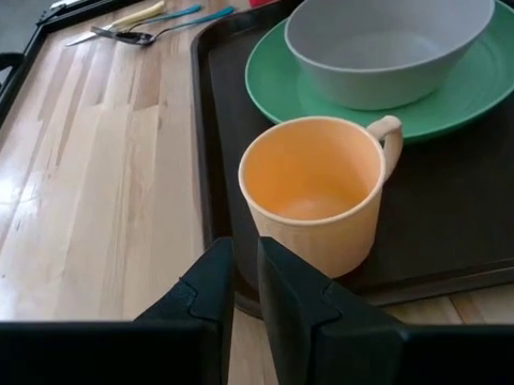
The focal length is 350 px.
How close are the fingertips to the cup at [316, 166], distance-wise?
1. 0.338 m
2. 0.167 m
2

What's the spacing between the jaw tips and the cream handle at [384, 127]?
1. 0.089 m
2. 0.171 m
2

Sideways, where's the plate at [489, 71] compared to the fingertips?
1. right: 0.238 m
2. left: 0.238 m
1

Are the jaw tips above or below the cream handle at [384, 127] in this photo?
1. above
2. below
2

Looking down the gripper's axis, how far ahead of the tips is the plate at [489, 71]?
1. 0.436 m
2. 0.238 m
2

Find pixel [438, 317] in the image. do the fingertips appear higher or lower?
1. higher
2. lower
1

